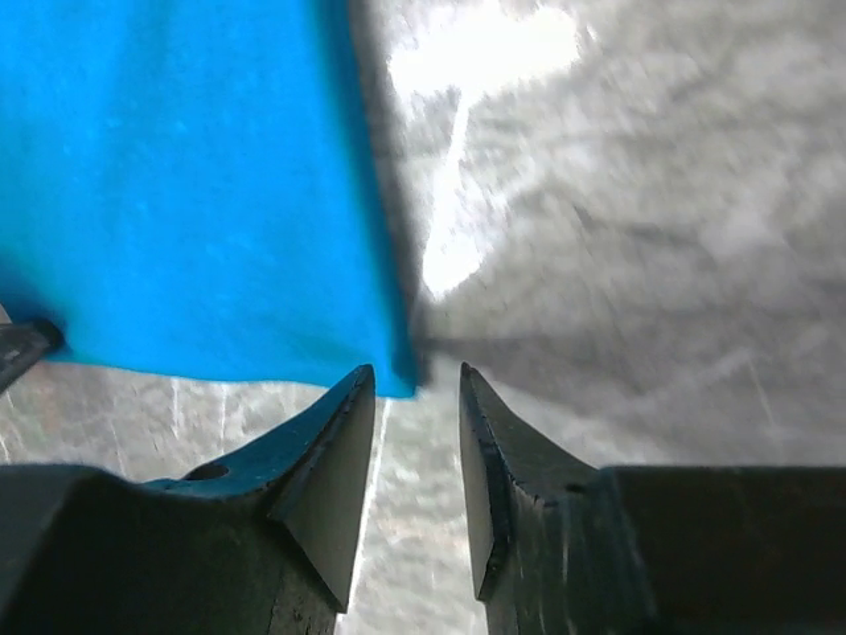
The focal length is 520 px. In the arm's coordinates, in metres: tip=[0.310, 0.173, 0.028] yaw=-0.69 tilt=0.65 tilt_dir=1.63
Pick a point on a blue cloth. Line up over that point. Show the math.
Blue cloth: pixel (192, 218)
Going straight down, the gripper lands at: (439, 356)
Gap right in the picture ≈ -0.093 m
Gap up in the picture ≈ 0.035 m
Picture right, in the arm's axes = (cos(yaw), sin(yaw)) = (cos(-0.69), sin(-0.69)) = (0.771, -0.637)
Picture up, in the arm's axes = (-sin(yaw), cos(yaw)) = (0.637, 0.771)
Move = gap right × picture right + gap up × picture up = -0.093 × (0.771, -0.637) + 0.035 × (0.637, 0.771) = (-0.049, 0.086) m
Target = tip + move = (0.310, 0.173) + (-0.049, 0.086) = (0.261, 0.259) m
Distance to move = √((-0.049)² + 0.086²) = 0.099 m
Lined up before the move (within 0.02 m)? 0.099 ≥ 0.02, so no
